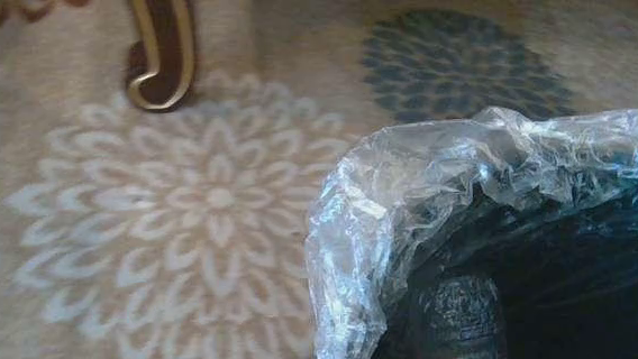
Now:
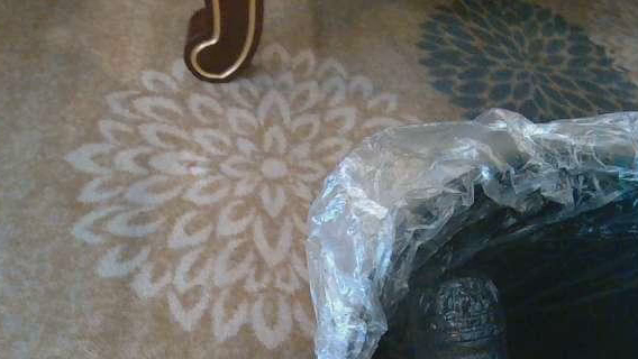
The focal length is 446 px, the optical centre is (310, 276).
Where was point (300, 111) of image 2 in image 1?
[245, 137]
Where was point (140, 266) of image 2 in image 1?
[88, 308]
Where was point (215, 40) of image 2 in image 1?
[157, 70]
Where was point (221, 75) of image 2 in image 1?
[164, 105]
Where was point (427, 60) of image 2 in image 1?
[370, 77]
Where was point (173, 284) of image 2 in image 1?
[123, 324]
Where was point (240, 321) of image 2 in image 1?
[192, 356]
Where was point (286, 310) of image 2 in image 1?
[238, 341]
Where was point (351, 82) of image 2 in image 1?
[295, 104]
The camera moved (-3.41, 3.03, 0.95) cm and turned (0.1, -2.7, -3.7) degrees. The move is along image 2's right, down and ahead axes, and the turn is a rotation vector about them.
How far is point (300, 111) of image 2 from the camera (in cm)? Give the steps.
Match in image 1: (245, 137)
Lens distortion: small
Corrected for the turn = (245, 137) rotated by (-0.1, 2.7, 3.7) degrees = (275, 135)
Shift in x = 275 - 300 = -25 px
Pixels from centre = 275 - 310 = -35 px
Depth = (focal length * move right - pixels from centre * move ahead) / shift = (446 * (-3.41) - (-35) * 0.95) / (-25) = (-1520.86 - (-33.25)) / (-25) = -1487.61 / (-25) = 59.5 cm
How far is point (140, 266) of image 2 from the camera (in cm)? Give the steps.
Match in image 1: (88, 308)
Lens distortion: small
Corrected for the turn = (88, 308) rotated by (-0.1, 2.7, 3.7) degrees = (112, 295)
Shift in y = 295 - 266 = 29 px
Pixels from centre = 295 - 276 = 19 px
Depth = (focal length * move down - pixels from centre * move ahead) / shift = (446 * 3.03 - 19 * 0.95) / 29 = (1351.38 - 18.05) / 29 = 1333.33 / 29 = 46.0 cm
